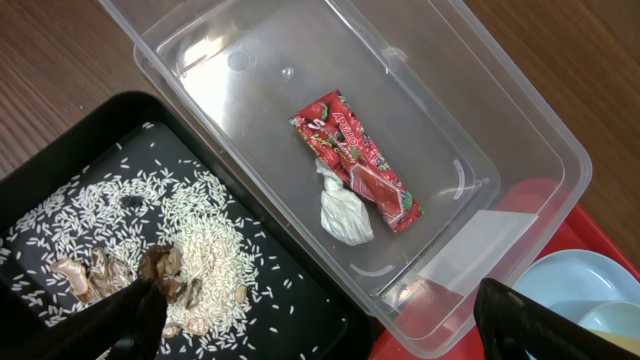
### The black tray seen at column 85, row 145: still ahead of the fingertips after they advance 13 inches in the direction they face? Answer yes or no.
No.

### right shift needed to reach the black tray seen at column 85, row 145? Answer yes or no.
No.

### Is the red tray seen at column 581, row 234 sitting left or right of the fingertips?
Right.

### How far is the red wrapper seen at column 327, row 124 from the end of the gripper fingers?
7.9 inches.

### How far forward, along the gripper's axis, is the red tray seen at column 581, row 234 from the tips of the jaws?
7.9 inches.

